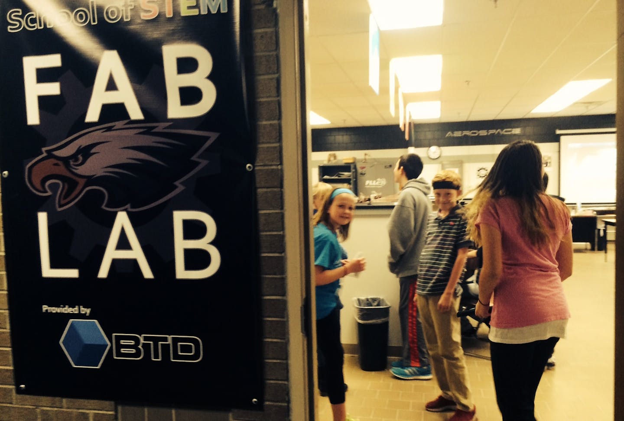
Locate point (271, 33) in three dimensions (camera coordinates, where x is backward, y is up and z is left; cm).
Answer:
(-133, 55, 13)

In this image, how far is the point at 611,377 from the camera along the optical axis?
3.41 metres

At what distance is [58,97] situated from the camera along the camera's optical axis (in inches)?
55.2

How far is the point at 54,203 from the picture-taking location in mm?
1434

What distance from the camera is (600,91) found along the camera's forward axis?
8.20 metres

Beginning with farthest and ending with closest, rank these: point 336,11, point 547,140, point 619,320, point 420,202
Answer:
1. point 547,140
2. point 336,11
3. point 420,202
4. point 619,320

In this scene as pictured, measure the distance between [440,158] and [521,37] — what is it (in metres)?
7.02

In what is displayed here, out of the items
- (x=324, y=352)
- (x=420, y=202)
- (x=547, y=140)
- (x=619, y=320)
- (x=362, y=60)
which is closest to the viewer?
(x=619, y=320)

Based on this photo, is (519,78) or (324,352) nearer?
(324,352)

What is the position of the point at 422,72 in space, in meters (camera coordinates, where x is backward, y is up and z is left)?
(-6.38, 2.05, -1.64)

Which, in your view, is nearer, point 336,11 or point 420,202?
point 420,202

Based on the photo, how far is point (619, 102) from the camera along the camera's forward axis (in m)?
1.20

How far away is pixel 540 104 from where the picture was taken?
9320 mm

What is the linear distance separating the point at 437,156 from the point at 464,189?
1.17 metres

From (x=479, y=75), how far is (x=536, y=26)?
2069 millimetres

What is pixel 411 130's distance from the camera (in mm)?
11133

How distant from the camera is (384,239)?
12.5 feet

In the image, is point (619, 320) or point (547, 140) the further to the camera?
point (547, 140)

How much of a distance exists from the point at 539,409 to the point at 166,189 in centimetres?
291

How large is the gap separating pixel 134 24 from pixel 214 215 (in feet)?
2.13

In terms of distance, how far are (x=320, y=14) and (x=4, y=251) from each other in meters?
3.56

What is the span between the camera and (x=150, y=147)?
1.38m

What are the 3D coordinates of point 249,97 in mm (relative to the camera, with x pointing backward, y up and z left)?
(-1341, 352, 194)
